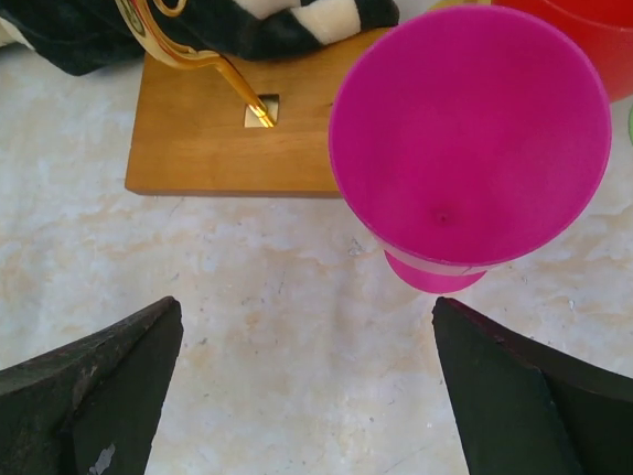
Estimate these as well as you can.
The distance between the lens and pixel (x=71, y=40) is thirty-three centimetres.
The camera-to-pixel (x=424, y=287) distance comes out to twenty-eight centimetres.
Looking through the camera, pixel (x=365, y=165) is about seventeen centimetres away.
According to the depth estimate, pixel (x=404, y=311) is twenty-eight centimetres from the camera.
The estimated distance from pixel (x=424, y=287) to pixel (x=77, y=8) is thirty-one centimetres.
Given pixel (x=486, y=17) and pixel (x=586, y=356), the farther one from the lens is pixel (x=586, y=356).
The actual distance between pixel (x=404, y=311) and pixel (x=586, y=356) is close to eleven centimetres.
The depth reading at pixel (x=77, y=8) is thirty-one centimetres.
